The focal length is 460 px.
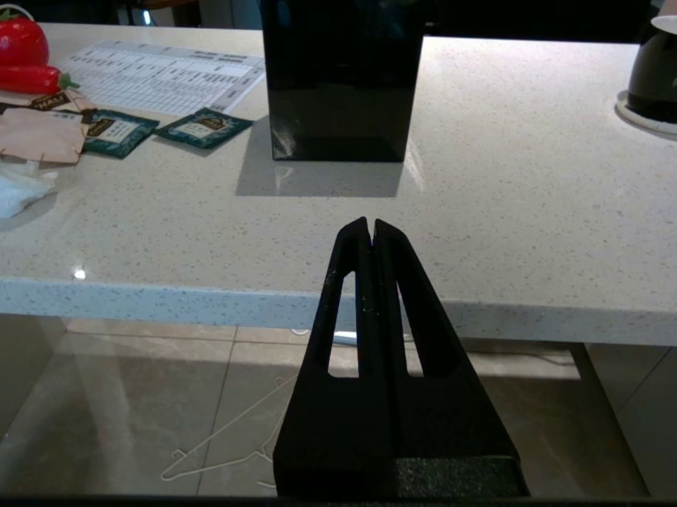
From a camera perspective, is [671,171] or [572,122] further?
[572,122]

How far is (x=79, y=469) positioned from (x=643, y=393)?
129.9 centimetres

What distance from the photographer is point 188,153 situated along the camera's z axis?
18.82 inches

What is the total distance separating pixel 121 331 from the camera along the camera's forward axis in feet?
4.39

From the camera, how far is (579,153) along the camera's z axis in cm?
50.2

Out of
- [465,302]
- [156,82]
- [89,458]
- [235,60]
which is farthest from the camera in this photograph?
[89,458]

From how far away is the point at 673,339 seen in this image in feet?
1.14

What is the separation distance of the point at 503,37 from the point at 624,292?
900 millimetres

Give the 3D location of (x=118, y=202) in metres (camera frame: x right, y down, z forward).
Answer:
(-0.196, -0.045, 0.410)

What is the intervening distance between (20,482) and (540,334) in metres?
1.22

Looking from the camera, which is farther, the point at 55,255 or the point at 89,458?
the point at 89,458

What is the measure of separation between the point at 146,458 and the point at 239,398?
0.26 m

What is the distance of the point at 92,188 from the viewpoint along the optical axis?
42.4 centimetres

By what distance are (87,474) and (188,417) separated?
251mm

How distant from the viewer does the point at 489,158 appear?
1.603 ft

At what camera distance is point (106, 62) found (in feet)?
2.19

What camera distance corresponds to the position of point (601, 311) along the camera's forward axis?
0.33m

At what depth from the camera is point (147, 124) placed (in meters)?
0.51

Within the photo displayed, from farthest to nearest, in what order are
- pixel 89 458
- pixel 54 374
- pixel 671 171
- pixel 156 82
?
pixel 54 374 → pixel 89 458 → pixel 156 82 → pixel 671 171

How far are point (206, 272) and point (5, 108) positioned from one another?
329mm

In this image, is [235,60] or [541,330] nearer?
[541,330]

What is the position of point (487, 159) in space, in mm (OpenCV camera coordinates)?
(156, -98, 486)

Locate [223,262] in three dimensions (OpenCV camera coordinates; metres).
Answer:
(-0.088, 0.007, 0.355)
